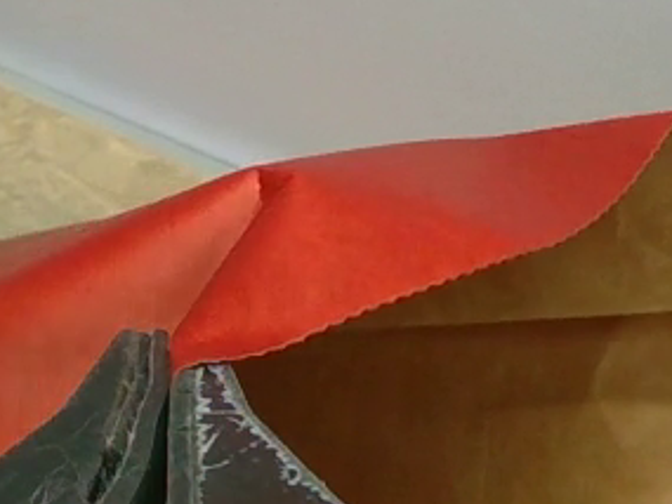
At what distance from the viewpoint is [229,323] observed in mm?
136

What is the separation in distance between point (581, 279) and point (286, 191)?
0.062 meters

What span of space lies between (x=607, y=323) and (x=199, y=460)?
0.115 m

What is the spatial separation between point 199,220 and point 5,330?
3.5 centimetres

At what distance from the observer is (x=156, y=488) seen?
3.65 inches

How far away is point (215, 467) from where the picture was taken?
0.092 m

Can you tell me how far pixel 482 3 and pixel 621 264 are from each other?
36.2cm

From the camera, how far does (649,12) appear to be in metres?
0.515

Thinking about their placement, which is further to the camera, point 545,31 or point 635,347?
point 545,31

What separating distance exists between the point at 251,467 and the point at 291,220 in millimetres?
62

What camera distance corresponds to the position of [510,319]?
0.186m

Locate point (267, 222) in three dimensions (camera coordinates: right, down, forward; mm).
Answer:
(-11, -5, 151)

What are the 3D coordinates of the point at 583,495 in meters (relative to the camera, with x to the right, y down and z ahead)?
(0.042, 0.041, 0.183)

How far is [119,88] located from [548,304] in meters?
0.471

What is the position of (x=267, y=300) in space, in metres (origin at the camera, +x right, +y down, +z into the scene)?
(-0.010, 0.006, 0.138)

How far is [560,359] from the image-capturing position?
18.9cm

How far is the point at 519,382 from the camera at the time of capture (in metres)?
0.189

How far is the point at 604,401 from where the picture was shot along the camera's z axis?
0.612ft

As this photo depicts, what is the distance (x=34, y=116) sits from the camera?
588mm
